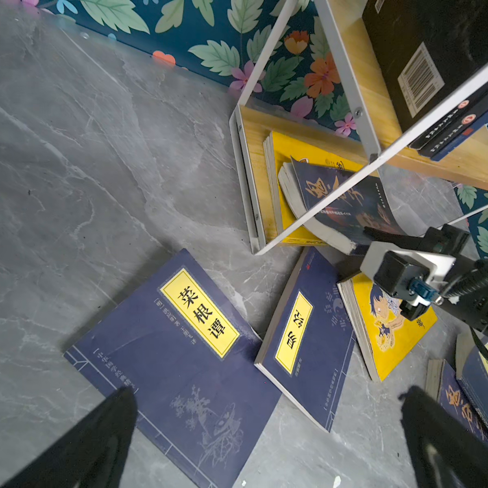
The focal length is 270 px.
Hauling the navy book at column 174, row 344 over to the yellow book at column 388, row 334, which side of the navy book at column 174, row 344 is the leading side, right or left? Right.
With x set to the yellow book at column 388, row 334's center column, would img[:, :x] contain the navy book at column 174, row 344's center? Yes.
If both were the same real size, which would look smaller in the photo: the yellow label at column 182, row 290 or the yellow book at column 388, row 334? The yellow book.
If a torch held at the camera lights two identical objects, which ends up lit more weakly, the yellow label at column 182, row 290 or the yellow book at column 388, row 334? The yellow book.
